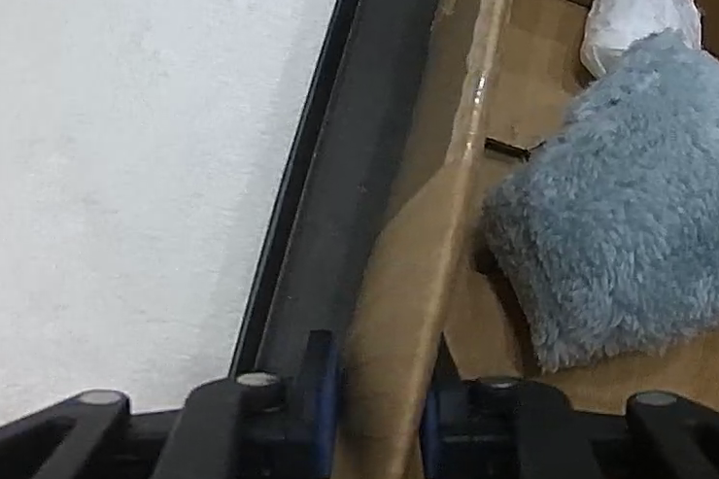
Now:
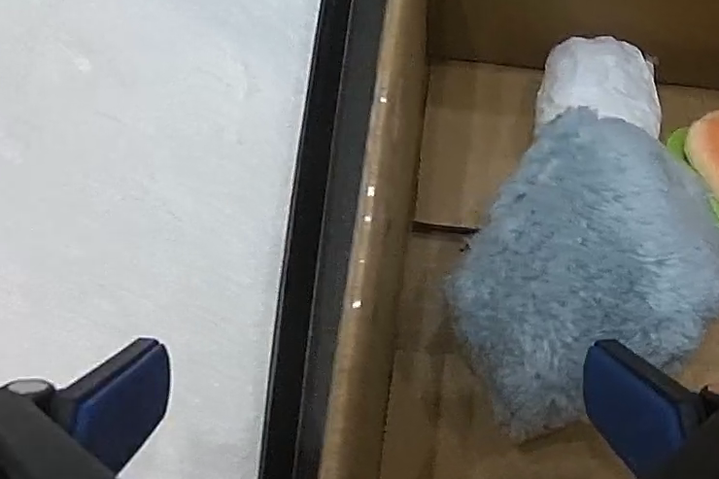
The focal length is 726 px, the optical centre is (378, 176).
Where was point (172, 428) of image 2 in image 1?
[109, 310]
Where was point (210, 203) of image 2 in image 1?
[204, 66]
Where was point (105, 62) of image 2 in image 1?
out of view
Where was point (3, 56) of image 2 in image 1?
out of view
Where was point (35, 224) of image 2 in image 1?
out of view
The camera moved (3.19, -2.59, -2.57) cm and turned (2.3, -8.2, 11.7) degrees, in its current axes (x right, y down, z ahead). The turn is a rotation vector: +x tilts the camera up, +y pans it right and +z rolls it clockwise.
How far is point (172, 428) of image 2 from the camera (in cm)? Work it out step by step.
Same point in image 1: (109, 310)
Lens distortion: too large to triangulate
Estimated depth ≈ 21.6 cm
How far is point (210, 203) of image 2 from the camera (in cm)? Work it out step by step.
Same point in image 1: (204, 66)
Lens distortion: small
With the camera's turn undone = (204, 66) rotated by (-2.3, 8.2, -11.7) degrees = (296, 124)
Shift in x = 296 − 210 = 86 px
Pixels from centre = 296 − 378 = -82 px
Depth = (focal length × move right − pixels from centre × move ahead) / shift = (726 × 3.19 − (-82) × (-2.57)) / 86 = (2315.94 − 210.74) / 86 = 2105.2 / 86 = 24.5 cm
